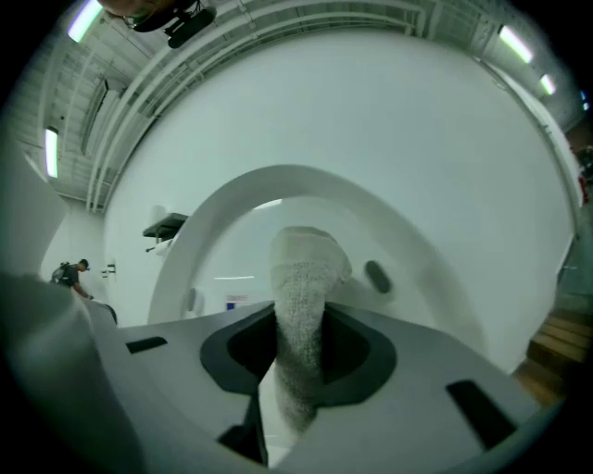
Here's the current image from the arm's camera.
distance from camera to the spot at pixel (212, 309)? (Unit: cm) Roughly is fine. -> 18
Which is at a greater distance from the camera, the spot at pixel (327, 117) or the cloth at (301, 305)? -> spot at pixel (327, 117)
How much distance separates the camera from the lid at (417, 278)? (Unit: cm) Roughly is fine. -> 12
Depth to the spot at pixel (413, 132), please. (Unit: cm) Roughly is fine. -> 27
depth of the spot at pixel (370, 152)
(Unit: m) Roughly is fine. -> 0.30
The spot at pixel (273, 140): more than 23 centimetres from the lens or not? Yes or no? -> yes
